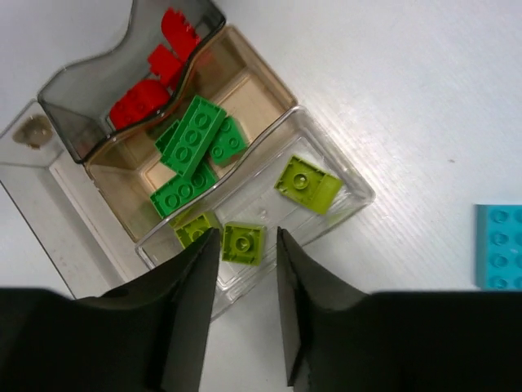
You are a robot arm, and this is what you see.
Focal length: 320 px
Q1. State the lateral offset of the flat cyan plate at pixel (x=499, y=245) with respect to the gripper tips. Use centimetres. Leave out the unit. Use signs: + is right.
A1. 17.5

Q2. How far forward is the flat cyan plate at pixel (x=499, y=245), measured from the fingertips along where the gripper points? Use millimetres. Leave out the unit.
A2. 37

